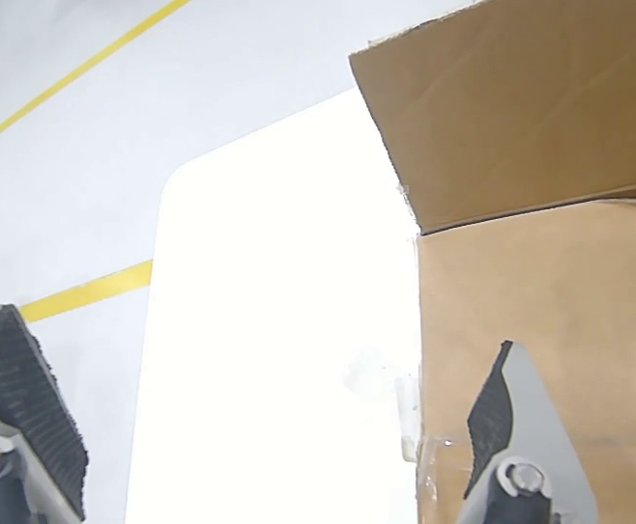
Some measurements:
Which one's further back, the point at (404, 496) or the point at (366, 13)? The point at (366, 13)
Estimate how far from the lens the point at (132, 38) is. 2.35 m
What's the distance between the point at (366, 13) and the point at (165, 484)? 1.59 m
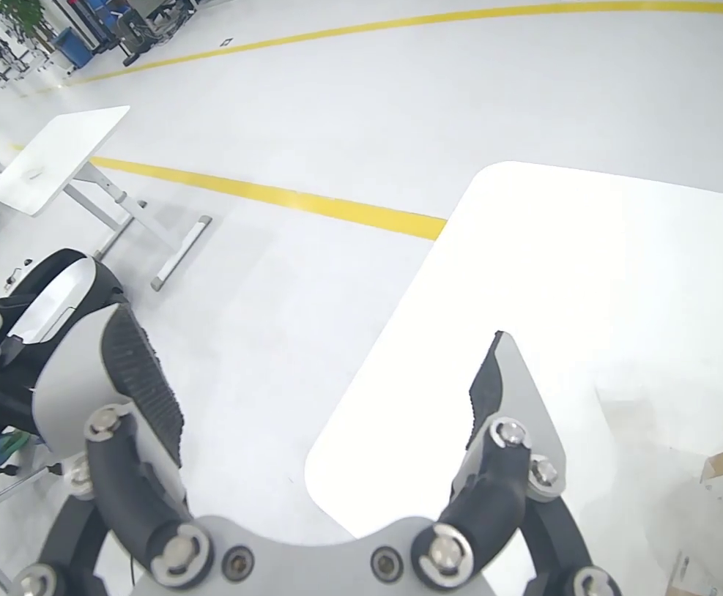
Which one's further back, the point at (524, 351) or the point at (119, 17)? The point at (119, 17)
Estimate how far from the lens the point at (346, 42) is. 2.33 m
What's the distance between the point at (609, 143) and the point at (162, 116)? 3.09 m
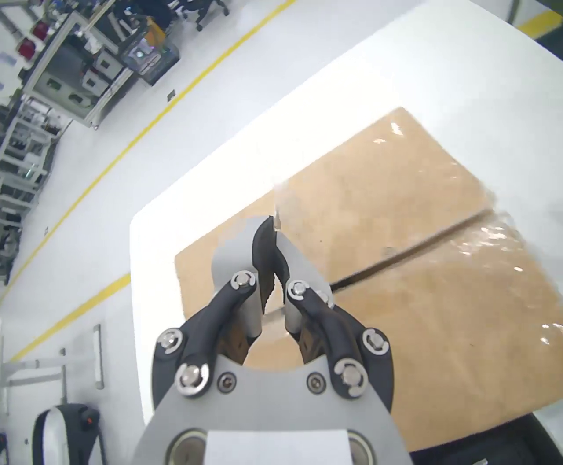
Which one's further back, the point at (77, 391) or the point at (421, 130)? The point at (77, 391)
Estimate how far from the lens the point at (124, 73) is. 2.40 m
What's the distance between the point at (115, 157) and the point at (421, 130)? 2.93 m
